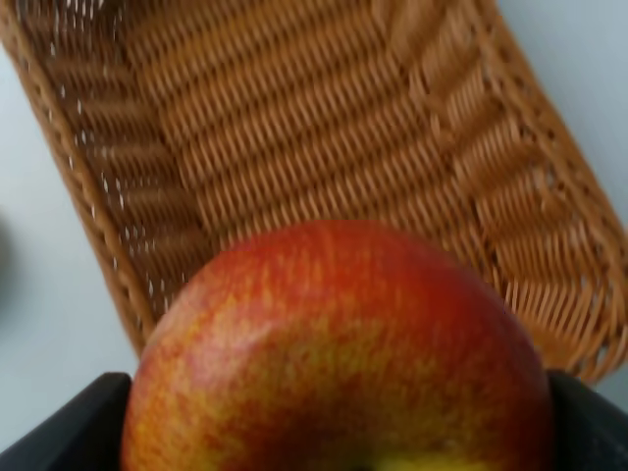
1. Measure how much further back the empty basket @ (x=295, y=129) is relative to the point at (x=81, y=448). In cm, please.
21.4
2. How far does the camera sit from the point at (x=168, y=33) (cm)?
31.8
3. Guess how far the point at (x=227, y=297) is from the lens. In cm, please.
9.1
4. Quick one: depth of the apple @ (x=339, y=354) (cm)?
8.4
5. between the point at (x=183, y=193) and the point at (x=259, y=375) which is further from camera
point at (x=183, y=193)
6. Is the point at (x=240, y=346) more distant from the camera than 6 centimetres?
Yes
